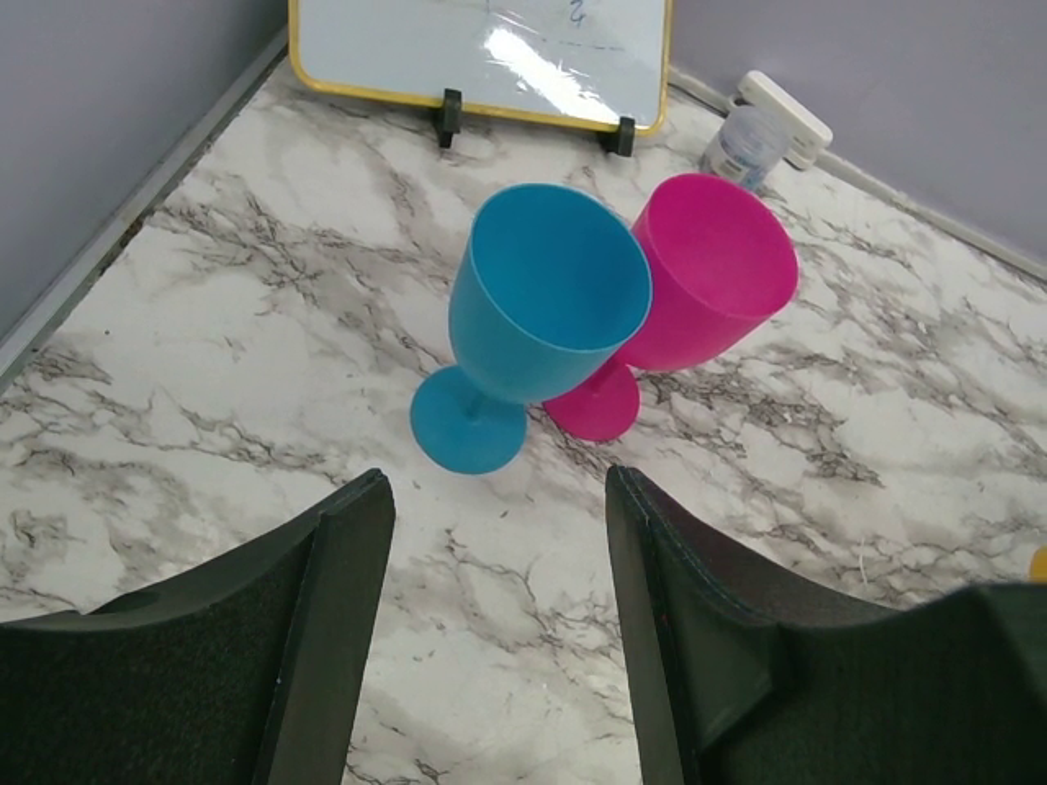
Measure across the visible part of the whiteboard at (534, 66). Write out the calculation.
Actual span ≈ 29.5 cm
Opposite edges: (293, 66), (666, 66)
Apparent span = 666 - 293 = 373 px
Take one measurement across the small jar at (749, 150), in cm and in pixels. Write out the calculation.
Actual span ≈ 5.4 cm
Opposite edges: (719, 131), (773, 166)
Apparent span = √((773 - 719)² + (166 - 131)²) = 64 px
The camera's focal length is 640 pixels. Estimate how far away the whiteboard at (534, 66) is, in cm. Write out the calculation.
Distance from the camera = focal length × actual span / apparent span = 640 × 29.5 / 373 = 50.6 cm
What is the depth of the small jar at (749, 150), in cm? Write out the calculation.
Distance from the camera = focal length × actual span / apparent span = 640 × 5.4 / 64 = 54.0 cm
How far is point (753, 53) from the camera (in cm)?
60.8
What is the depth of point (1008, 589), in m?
0.034
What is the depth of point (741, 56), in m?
0.613
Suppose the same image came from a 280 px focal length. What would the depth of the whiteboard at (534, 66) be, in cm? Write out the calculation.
Distance from the camera = focal length × actual span / apparent span = 280 × 29.5 / 373 = 22.1 cm
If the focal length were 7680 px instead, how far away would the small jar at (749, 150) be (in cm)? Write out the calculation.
Distance from the camera = focal length × actual span / apparent span = 7680 × 5.4 / 64 = 648.0 cm
